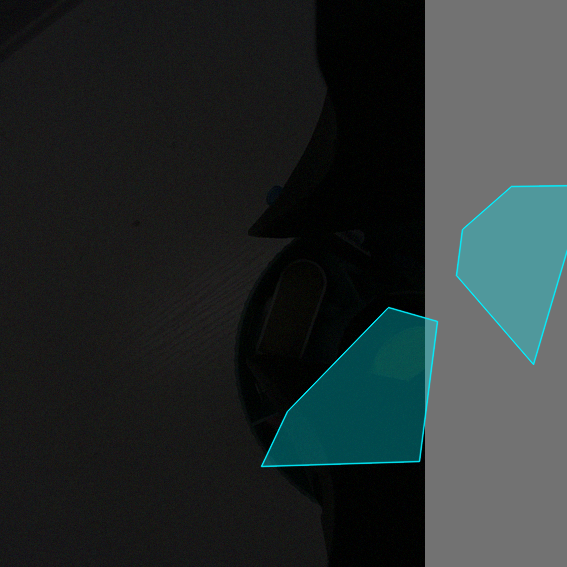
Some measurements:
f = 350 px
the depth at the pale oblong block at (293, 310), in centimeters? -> 18
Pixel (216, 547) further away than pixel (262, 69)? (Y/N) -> N.
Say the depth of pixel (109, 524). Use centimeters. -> 26
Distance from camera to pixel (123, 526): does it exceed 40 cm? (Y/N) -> N.
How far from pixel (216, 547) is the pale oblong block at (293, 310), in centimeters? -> 20
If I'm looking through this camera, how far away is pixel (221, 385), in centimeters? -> 26
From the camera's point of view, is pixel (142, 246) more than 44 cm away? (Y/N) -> N.
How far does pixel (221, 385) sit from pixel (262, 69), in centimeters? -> 26
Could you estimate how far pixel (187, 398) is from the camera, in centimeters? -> 27
